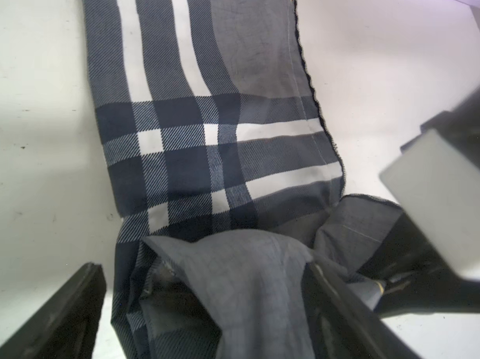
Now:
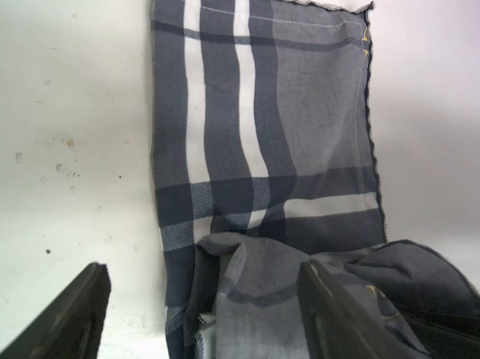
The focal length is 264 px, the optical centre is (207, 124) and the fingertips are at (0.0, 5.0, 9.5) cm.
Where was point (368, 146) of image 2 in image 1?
[305, 78]
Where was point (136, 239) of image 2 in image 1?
[55, 210]
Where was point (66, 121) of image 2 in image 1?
out of view
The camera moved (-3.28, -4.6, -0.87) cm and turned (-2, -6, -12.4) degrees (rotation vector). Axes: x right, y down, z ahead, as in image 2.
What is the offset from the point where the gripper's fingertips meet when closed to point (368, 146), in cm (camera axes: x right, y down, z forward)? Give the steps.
Same point in image 1: (305, 78)
Lens distortion: small, but non-square pixels can throw off triangulation
Estimated depth ≈ 25.2 cm
Right of the camera ≈ 15.5 cm
Down from the camera ≈ 1.9 cm
From the fingertips = (right, down, depth) − fingertips = (15.5, 1.9, 25.2) − (0.0, 5.0, 9.5) = (15.5, -3.1, 15.7) cm
Between the fingers? no
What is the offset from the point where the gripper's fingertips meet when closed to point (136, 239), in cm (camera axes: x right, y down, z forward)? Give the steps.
Same point in image 1: (55, 210)
Lens distortion: small
Without the rotation = (55, 210) rotated by (2, 6, 12.4) degrees = (78, 166)
Disparity in y = 166 − 239 = -73 px
Pixels from centre = 166 − 124 = 42 px
Depth = (focal length × move down − pixels from centre × move ahead) / disparity = (264 × (-4.6) − 42 × (-0.87)) / (-73) = (-1214.4 − (-36.54)) / (-73) = -1177.86 / (-73) = 16.1 cm
Right of the camera ≈ -4.3 cm
Down from the camera ≈ 6.5 cm
From the fingertips = (right, down, depth) − fingertips = (-4.3, 6.5, 16.1) − (0.0, 5.0, 9.5) = (-4.3, 1.5, 6.6) cm
Between the fingers? no
